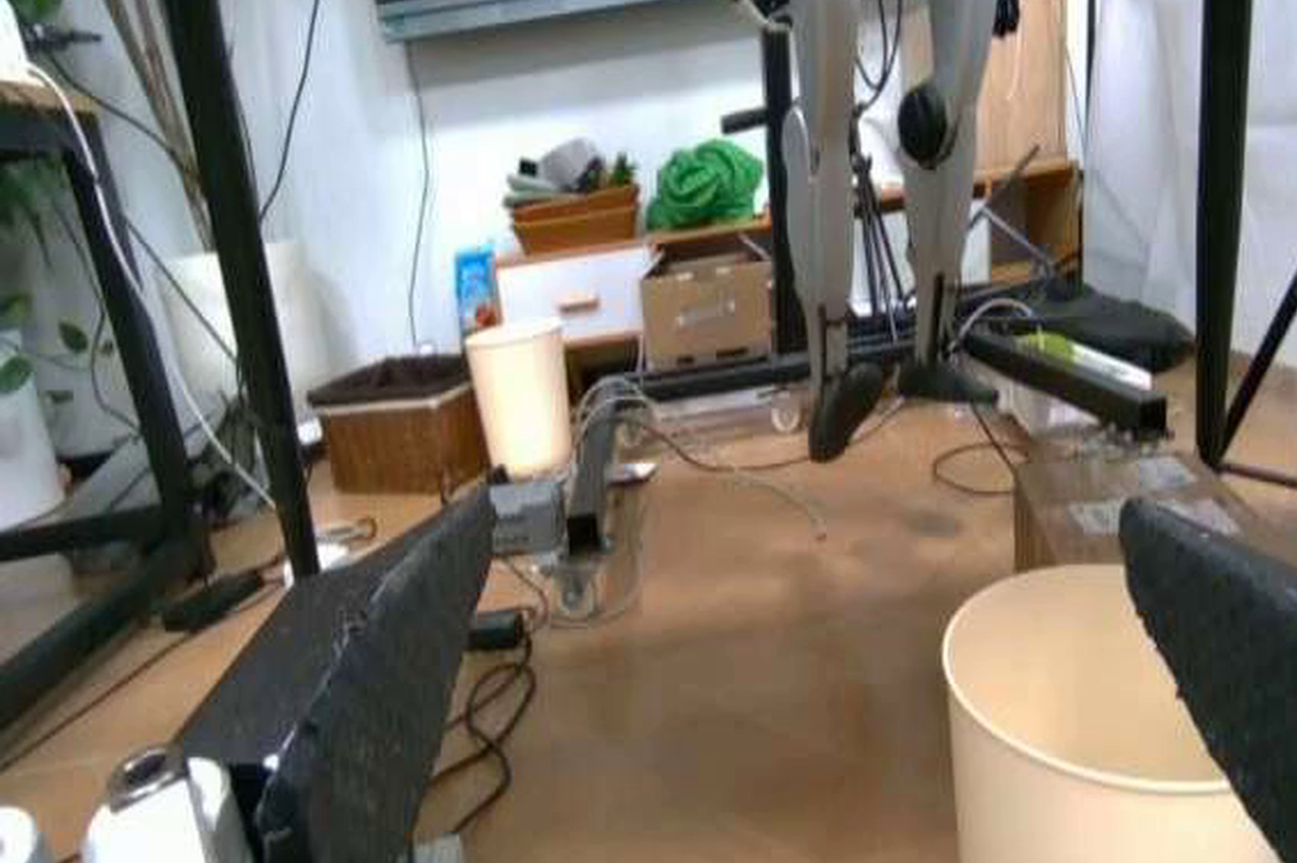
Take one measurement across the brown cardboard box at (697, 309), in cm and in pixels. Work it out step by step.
Real span ≈ 34.9 cm
Opposite edges: (644, 316), (769, 300)
Span in the image = √((769 − 644)² + (316 − 300)²) = 126 px
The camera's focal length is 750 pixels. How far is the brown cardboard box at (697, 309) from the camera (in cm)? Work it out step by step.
Depth = focal length × real span ÷ span in the image = 750 × 34.9 ÷ 126 = 207.7 cm
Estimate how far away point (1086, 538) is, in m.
0.740
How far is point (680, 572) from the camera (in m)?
1.336
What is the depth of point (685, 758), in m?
0.912
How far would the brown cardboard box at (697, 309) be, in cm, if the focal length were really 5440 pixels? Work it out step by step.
Depth = focal length × real span ÷ span in the image = 5440 × 34.9 ÷ 126 = 1506.8 cm
